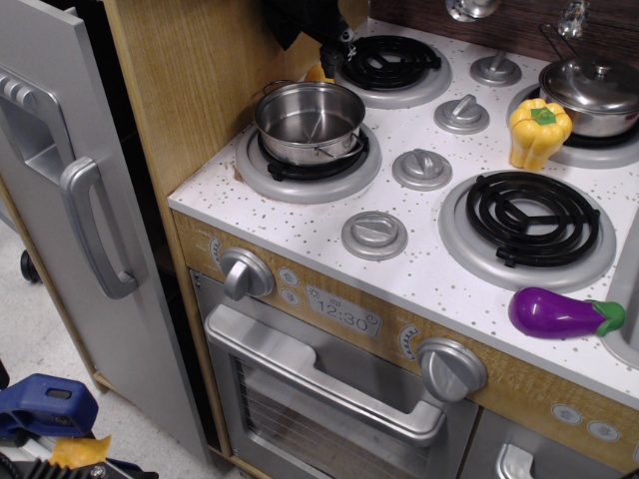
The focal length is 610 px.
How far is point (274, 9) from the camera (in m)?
0.546
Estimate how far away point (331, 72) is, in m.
0.555
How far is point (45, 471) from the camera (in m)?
0.273
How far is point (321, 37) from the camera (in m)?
0.537
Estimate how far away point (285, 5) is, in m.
0.516
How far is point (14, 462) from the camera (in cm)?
27.6
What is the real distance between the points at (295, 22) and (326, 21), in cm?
2.8
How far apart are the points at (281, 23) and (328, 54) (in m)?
0.065
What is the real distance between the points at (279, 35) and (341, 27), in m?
0.078
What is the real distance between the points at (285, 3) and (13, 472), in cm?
40.2
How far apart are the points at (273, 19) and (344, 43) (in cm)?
8.0
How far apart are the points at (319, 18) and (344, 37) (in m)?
0.030
